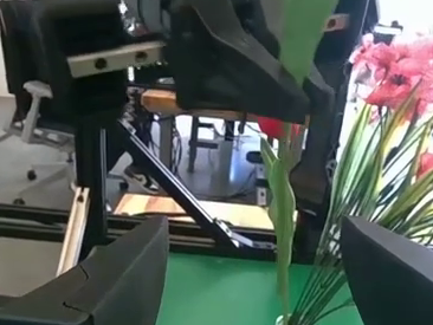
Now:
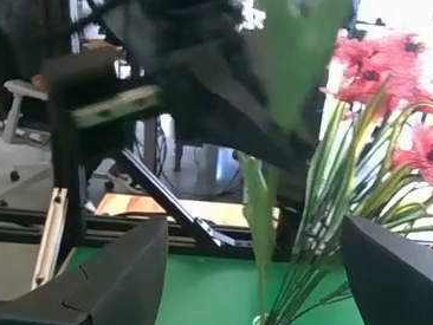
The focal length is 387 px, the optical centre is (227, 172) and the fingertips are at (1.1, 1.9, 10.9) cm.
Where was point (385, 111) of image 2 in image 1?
[412, 115]
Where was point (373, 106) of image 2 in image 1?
[402, 110]
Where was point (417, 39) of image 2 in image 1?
out of view
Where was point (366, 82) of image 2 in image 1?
[395, 86]
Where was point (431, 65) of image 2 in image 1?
out of view
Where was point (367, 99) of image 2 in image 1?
[396, 103]
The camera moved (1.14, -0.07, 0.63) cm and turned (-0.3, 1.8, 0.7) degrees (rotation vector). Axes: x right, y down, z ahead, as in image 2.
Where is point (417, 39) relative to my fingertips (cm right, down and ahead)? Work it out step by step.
Match in image 1: out of view, so can't triangulate
Estimated depth ≈ 21.4 cm
Right of the camera ≈ 10.6 cm
Down from the camera ≈ -7.5 cm
From the fingertips = (right, down, depth) - fingertips = (10.6, -7.5, 21.4) - (1.1, 1.9, 10.9) = (9.5, -9.4, 10.5) cm
Between the fingers? no
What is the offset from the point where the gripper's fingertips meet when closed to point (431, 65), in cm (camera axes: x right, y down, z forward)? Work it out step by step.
Match in image 1: out of view, so can't triangulate
Estimated depth ≈ 21.1 cm
Right of the camera = (x - centre x) · depth / focal length = (431 - 227) · 21.1 / 387 = 11.1 cm
Down from the camera = (y - centre y) · depth / focal length = (65 - 172) · 21.1 / 387 = -5.8 cm
From the fingertips = (right, down, depth) - fingertips = (11.1, -5.8, 21.1) - (1.1, 1.9, 10.9) = (10.0, -7.7, 10.2) cm
Between the fingers? no
